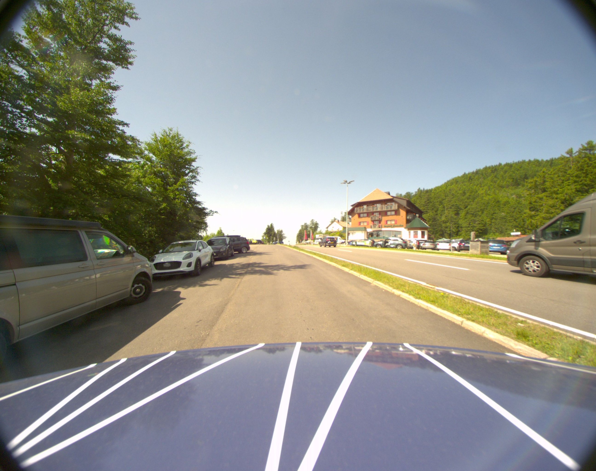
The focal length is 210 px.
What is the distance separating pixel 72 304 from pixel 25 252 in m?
1.07

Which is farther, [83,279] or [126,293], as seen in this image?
[126,293]

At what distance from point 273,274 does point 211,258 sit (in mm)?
4302

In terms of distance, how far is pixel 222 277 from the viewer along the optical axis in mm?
8728

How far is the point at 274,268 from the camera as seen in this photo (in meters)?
10.6

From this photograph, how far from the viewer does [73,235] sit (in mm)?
3738

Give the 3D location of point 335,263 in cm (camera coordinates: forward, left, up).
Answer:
(1110, -194, -138)

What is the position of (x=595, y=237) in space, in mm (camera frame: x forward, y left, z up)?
(5458, -7736, -2)

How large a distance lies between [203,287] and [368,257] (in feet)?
36.2

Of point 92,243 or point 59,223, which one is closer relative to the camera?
point 92,243

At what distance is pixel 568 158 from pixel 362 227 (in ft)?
151

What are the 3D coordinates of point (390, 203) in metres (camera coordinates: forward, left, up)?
(66.64, -29.05, 10.91)

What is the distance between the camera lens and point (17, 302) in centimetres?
281

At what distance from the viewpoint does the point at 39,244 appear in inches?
127

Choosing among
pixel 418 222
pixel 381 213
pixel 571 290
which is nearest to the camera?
pixel 571 290

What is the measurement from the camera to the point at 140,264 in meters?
5.44

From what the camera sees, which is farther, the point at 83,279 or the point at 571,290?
the point at 571,290

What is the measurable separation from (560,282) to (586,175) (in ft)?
193

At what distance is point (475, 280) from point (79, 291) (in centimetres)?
1024

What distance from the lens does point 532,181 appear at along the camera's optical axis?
50427mm

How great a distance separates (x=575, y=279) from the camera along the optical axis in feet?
18.9

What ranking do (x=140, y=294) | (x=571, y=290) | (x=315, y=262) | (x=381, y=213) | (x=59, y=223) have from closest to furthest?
(x=140, y=294), (x=571, y=290), (x=59, y=223), (x=315, y=262), (x=381, y=213)

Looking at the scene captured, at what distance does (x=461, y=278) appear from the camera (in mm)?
7217
